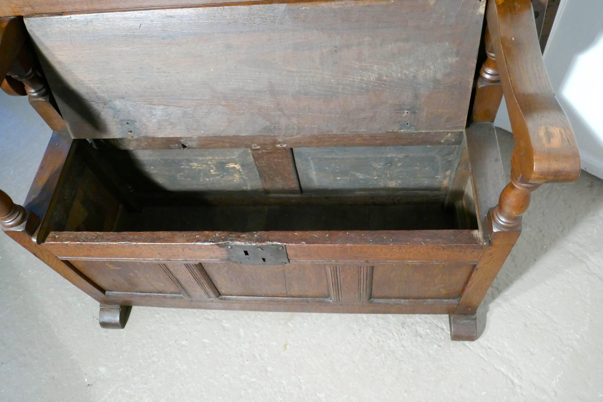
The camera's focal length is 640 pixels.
Checking: how far is the wooden batten @ x=292, y=242 from my camera right now?
1.27 m
Depth comparison between the iron lock plate and the surface at x=567, y=222: which is farther?
the surface at x=567, y=222
If I'm looking through this camera, how far away is the turned wooden spindle @ x=487, y=87?
1.29 m
Camera-to-surface at x=362, y=237 range?
1.26 m
